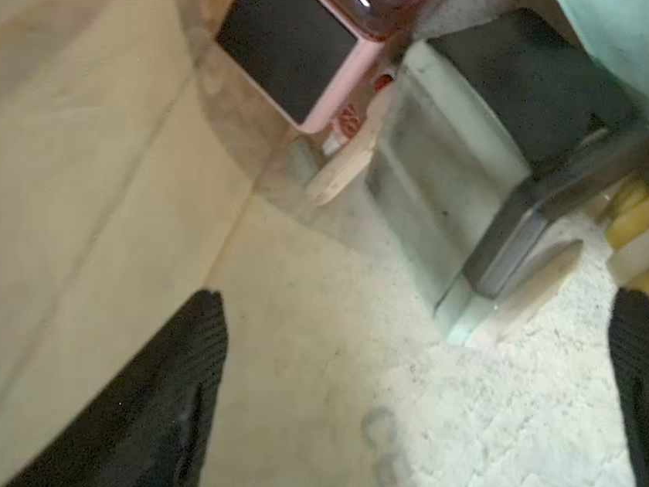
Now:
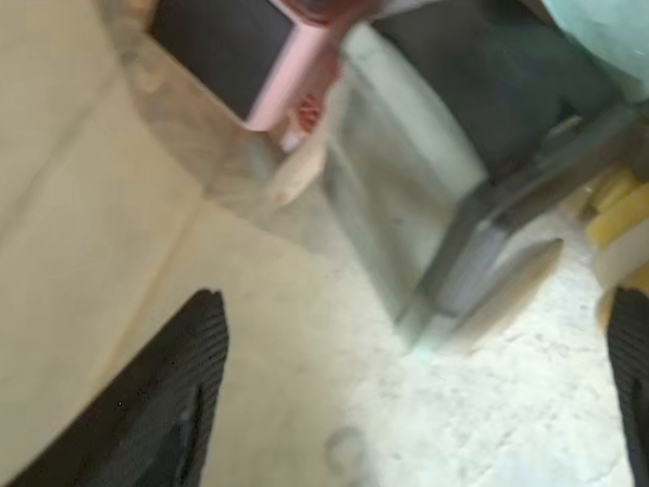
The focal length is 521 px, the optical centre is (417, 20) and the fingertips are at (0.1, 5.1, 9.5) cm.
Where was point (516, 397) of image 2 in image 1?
[535, 386]
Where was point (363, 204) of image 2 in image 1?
[410, 199]
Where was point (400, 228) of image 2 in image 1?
[449, 218]
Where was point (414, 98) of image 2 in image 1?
[466, 105]
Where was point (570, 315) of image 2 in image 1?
[585, 314]
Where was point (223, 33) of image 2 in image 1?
[289, 44]
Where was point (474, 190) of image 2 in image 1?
[519, 185]
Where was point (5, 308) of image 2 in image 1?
[107, 274]
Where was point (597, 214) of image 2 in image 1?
[614, 219]
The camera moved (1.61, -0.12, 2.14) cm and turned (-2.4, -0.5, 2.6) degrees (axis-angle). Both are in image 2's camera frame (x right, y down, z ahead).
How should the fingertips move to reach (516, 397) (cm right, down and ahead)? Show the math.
Same point in image 1: (535, 386)
Lens distortion: small
With the camera's turn undone = (535, 386) rotated by (2.4, 0.5, -2.6) degrees = (552, 349)
Parallax in y = 349 - 397 = -48 px
Pixels from centre = 349 - 20 = 329 px
Depth = (focal length * move down - pixels from centre * move ahead) / parallax = (521 * (-0.12) - 329 * 2.14) / (-48) = (-62.52 - 704.06) / (-48) = -766.58 / (-48) = 16.0 cm
Right of the camera ≈ 3.1 cm
Down from the camera ≈ 10.8 cm
From the fingertips = (right, down, depth) - fingertips = (3.1, 10.8, 16.0) - (0.1, 5.1, 9.5) = (3.0, 5.7, 6.5) cm
Between the fingers? no
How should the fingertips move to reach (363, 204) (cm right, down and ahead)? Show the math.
Same point in image 1: (410, 199)
Lens distortion: small
With the camera's turn undone = (410, 199) rotated by (2.4, 0.5, -2.6) degrees = (422, 175)
Parallax in x = 422 - 363 = 59 px
Pixels from centre = 422 - 417 = 5 px
Depth = (focal length * move right - pixels from centre * move ahead) / parallax = (521 * 1.61 - 5 * 2.14) / 59 = (838.81 - 10.7) / 59 = 828.11 / 59 = 14.0 cm
Right of the camera ≈ -1.5 cm
Down from the camera ≈ 4.6 cm
From the fingertips = (right, down, depth) - fingertips = (-1.5, 4.6, 14.0) - (0.1, 5.1, 9.5) = (-1.6, -0.5, 4.5) cm
Between the fingers? no
